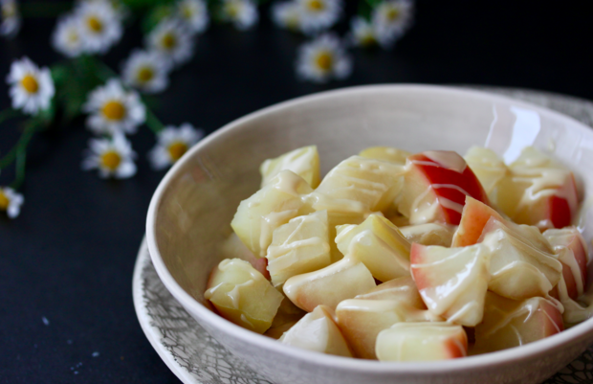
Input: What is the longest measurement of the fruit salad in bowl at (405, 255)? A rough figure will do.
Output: 12 cm
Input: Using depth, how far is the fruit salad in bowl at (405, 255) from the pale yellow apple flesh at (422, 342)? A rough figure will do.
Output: 4 cm
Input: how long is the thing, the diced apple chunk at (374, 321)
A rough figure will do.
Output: 3 cm
